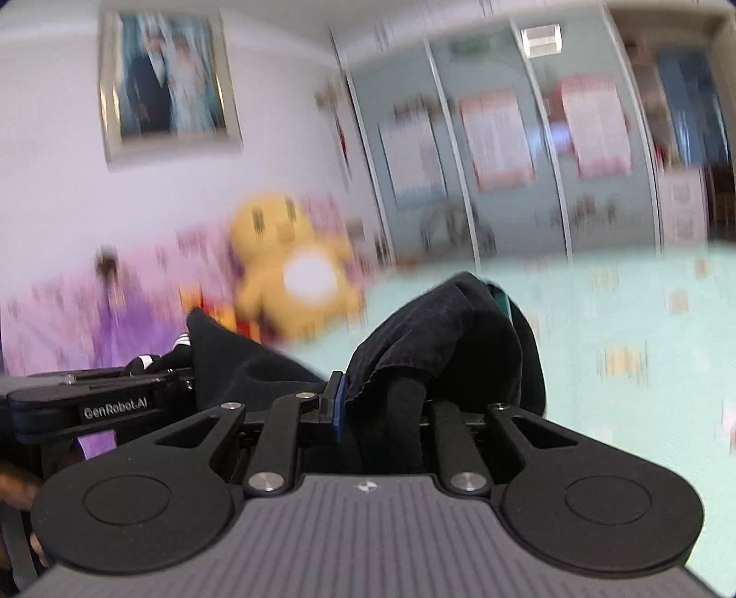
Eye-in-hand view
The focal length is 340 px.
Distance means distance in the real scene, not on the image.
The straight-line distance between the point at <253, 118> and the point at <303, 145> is 0.4m.
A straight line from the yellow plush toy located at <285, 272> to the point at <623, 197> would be 2.0m long.
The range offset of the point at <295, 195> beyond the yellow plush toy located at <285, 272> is 0.6m.
